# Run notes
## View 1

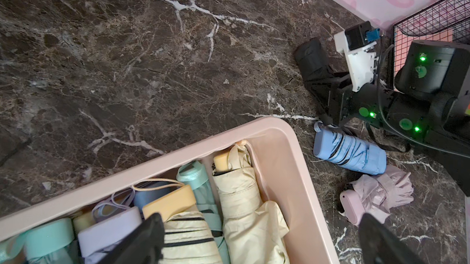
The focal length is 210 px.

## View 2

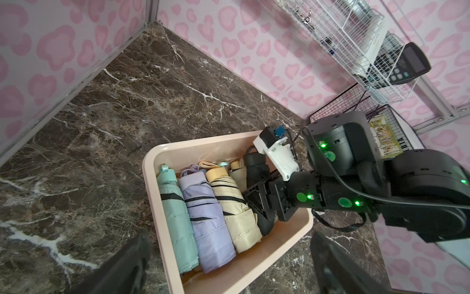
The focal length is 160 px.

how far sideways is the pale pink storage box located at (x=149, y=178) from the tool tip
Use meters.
0.109 metres to the left
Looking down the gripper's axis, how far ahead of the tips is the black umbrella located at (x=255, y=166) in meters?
0.215 metres
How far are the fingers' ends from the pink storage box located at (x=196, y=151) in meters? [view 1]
0.106 metres
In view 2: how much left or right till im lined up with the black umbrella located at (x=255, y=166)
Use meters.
0.053 metres to the right
